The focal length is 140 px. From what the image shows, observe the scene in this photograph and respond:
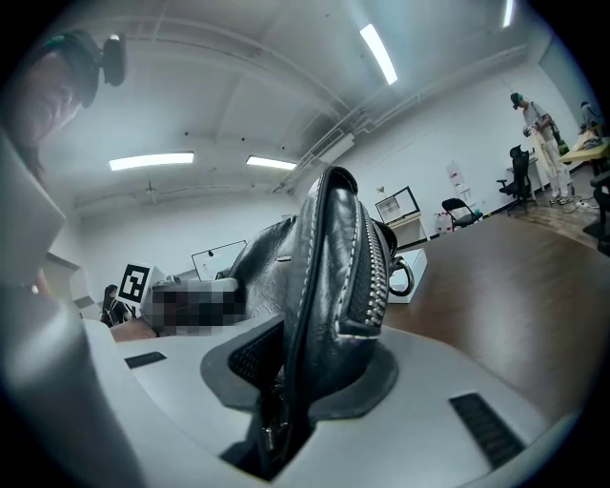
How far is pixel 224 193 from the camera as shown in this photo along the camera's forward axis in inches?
132.40

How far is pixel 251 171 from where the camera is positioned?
3.347 m

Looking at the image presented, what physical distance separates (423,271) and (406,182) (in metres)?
3.305

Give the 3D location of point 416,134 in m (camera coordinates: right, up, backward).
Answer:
(2.462, 2.313, -2.217)

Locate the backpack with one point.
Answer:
(335,253)

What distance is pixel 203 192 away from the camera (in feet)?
9.522

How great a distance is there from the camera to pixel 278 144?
2.994 meters

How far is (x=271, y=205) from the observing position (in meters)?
4.311

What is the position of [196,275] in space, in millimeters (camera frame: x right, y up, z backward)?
(-2105, -687, -2421)

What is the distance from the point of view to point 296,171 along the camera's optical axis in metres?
3.869

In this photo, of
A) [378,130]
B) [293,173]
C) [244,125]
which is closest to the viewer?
[244,125]

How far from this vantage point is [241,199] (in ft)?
11.990

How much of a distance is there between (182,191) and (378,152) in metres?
4.572

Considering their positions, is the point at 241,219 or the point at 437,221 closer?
the point at 437,221

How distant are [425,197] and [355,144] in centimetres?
218.4

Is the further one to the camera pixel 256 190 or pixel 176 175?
pixel 256 190

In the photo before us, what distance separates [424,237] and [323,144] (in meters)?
3.176

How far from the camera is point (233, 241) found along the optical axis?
3180 millimetres
